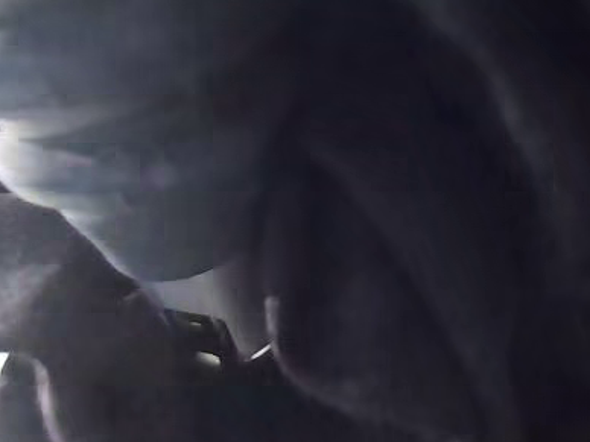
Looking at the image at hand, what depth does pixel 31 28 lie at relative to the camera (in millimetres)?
60

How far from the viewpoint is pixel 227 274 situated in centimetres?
9.5

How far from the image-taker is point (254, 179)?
78mm

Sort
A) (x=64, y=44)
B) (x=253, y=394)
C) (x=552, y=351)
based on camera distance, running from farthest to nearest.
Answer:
1. (x=253, y=394)
2. (x=552, y=351)
3. (x=64, y=44)

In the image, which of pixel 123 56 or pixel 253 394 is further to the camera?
pixel 253 394

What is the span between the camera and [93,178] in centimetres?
7.3

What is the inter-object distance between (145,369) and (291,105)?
0.067m

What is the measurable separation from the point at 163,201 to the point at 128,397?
4.9 centimetres

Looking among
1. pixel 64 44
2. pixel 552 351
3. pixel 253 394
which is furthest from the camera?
pixel 253 394

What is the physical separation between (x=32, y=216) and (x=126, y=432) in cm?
4.9

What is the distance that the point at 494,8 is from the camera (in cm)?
6.2

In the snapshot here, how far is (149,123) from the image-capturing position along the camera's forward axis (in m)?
0.069

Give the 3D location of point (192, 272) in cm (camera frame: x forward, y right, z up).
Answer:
(8.8, -1.9, -1.0)

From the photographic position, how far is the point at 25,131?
0.232ft

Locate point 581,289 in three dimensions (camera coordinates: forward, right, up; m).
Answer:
(0.076, 0.047, -0.011)

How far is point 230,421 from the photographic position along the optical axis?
0.101 meters

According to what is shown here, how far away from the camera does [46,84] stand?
0.063 metres

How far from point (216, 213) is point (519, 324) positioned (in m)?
0.055

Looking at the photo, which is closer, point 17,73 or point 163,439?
point 17,73

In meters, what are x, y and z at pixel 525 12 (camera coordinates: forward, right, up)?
(0.061, 0.032, 0.029)

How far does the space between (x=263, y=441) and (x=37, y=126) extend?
0.243ft
